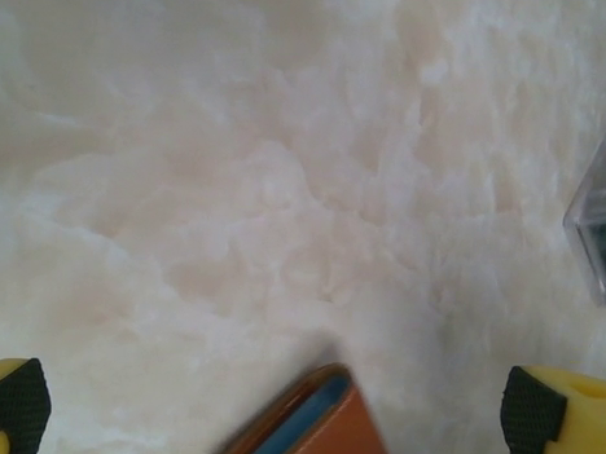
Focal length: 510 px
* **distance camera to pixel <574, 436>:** 7.7 centimetres.
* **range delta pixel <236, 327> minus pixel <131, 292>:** 3.1 centimetres.
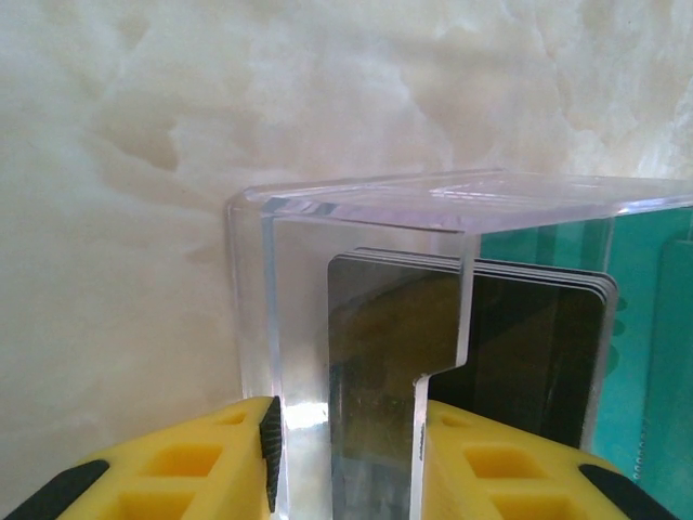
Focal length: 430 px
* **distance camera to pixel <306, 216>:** 9.5 centimetres.
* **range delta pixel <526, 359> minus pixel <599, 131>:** -9.7 centimetres.
